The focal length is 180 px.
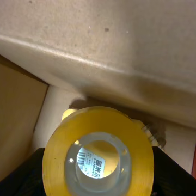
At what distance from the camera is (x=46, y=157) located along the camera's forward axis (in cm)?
7.5

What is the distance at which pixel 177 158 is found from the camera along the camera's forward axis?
0.14 m

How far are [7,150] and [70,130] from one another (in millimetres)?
62

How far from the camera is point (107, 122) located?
80mm

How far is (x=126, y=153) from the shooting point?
7.9 cm

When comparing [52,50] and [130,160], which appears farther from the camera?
[130,160]

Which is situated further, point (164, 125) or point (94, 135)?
point (164, 125)

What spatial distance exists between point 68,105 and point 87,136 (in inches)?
2.82

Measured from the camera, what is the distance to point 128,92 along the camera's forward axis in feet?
0.26

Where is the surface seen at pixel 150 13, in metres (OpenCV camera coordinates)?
(0.017, -0.027, 0.057)

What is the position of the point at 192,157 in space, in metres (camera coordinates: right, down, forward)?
(0.074, 0.047, 0.139)

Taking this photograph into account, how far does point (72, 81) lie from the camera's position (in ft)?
0.32

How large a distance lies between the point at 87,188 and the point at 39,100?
85 mm

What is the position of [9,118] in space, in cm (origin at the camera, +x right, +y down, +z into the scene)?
(-5.3, 1.2, 10.5)

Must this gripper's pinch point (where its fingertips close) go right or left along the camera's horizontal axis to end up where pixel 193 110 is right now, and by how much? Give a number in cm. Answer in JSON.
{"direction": "right", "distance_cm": 4.3}

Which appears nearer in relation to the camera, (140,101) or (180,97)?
(180,97)

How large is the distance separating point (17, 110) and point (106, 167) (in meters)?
0.07

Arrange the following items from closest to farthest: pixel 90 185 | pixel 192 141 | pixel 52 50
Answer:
1. pixel 52 50
2. pixel 90 185
3. pixel 192 141

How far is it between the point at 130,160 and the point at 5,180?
5.0cm

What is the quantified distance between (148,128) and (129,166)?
0.207 feet

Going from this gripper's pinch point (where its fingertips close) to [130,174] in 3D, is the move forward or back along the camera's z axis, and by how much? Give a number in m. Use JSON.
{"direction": "back", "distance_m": 0.018}

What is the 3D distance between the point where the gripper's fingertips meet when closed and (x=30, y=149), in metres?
0.07

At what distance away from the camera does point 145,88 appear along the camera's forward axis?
64 mm

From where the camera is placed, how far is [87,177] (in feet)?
0.26

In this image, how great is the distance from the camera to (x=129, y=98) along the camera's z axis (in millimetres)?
96

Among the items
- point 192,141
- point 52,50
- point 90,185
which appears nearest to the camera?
point 52,50

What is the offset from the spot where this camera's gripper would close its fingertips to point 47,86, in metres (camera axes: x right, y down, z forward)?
(-0.041, -0.044, 0.052)
